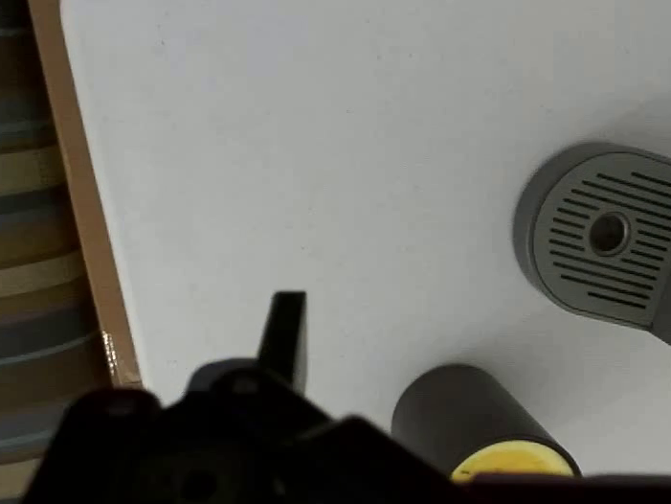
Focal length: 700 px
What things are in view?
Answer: A white surface with a brown edge, striped fabric, a grey slotted object, a dark cylinder with a yellow end, and dark gripper parts.
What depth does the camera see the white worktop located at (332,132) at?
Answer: approx. 16.6 inches
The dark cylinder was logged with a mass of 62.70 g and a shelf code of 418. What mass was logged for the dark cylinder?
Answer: 62.70 g
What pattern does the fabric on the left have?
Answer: Multicoloured stripes
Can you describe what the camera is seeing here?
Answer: The camera looks at a white surface with a brown edge, beside some striped fabric on the left. A grey slotted object with a round hole is at the right, and a dark cylinder with a yellow end is near the bottom. Dark, blurry parts of what looks like the gripper cover the lower left.
